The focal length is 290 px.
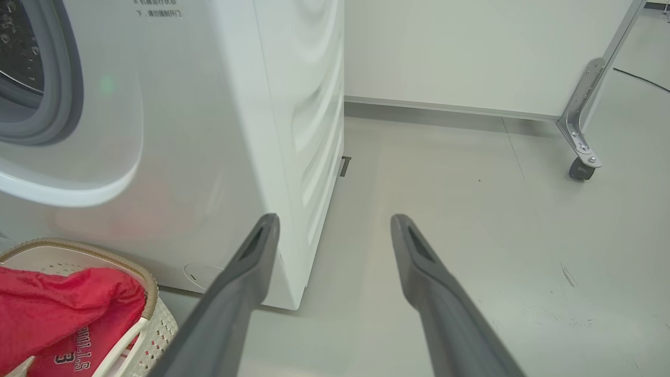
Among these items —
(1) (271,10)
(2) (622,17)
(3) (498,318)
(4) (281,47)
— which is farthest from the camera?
(2) (622,17)

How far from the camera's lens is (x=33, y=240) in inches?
15.17

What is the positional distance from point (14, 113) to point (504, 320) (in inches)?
28.76

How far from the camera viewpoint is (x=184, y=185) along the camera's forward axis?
26.9cm

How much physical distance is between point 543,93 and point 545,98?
17 mm

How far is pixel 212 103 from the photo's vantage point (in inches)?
8.12

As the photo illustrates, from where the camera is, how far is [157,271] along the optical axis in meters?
0.416

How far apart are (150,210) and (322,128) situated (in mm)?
286

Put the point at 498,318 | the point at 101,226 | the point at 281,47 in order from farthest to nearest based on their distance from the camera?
the point at 498,318, the point at 101,226, the point at 281,47

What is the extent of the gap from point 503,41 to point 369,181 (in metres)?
0.442

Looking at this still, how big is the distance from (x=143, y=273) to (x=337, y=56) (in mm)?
501

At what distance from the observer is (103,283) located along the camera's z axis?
0.356 m

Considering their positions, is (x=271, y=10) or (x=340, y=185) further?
(x=340, y=185)

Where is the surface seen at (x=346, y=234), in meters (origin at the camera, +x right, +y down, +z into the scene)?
(0.021, 0.093, 0.592)

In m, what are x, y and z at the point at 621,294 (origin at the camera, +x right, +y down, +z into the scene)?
(0.507, 0.185, 0.488)

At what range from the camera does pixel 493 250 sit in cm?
56.1

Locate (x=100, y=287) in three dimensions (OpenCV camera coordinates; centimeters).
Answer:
(-31.8, 13.3, 35.2)

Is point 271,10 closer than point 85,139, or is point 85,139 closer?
point 271,10

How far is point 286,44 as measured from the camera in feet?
0.943

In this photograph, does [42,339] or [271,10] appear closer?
[271,10]

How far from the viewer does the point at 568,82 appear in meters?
0.730

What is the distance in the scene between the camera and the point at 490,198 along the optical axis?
66.6 cm

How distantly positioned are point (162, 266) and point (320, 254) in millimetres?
273
